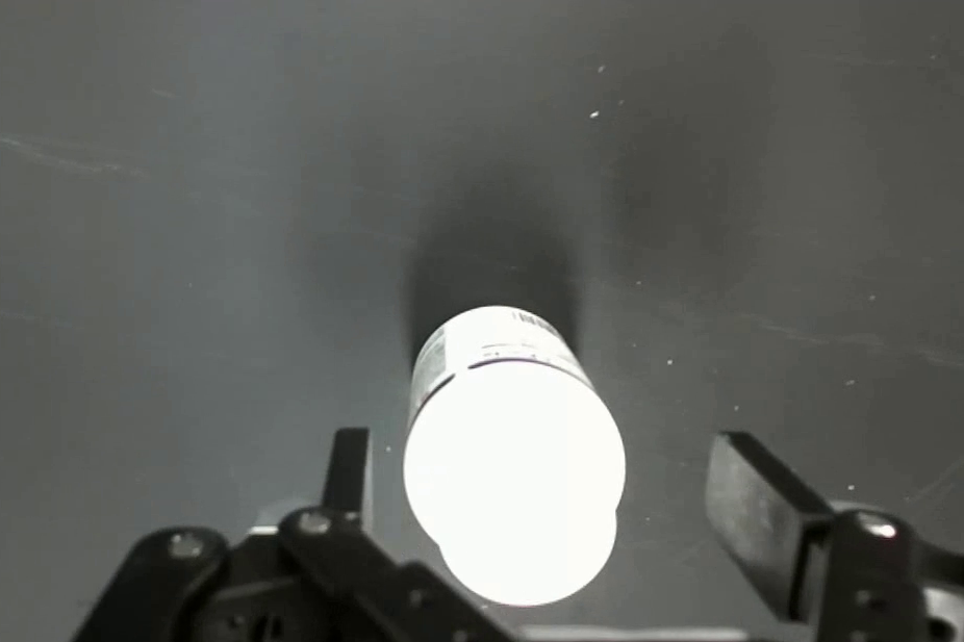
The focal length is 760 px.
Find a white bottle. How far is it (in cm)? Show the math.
Location: (513, 443)
Endpoints: (416, 515), (600, 401)
Size in pixels = √((600 − 416)² + (515 − 401)²) = 216 px
Actual size ≈ 5.3 cm
Distance = focal length × actual size / size in pixels = 760 × 5.3 / 216 = 18.6 cm
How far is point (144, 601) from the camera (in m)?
0.098
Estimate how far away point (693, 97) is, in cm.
23.4
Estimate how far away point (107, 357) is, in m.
0.266
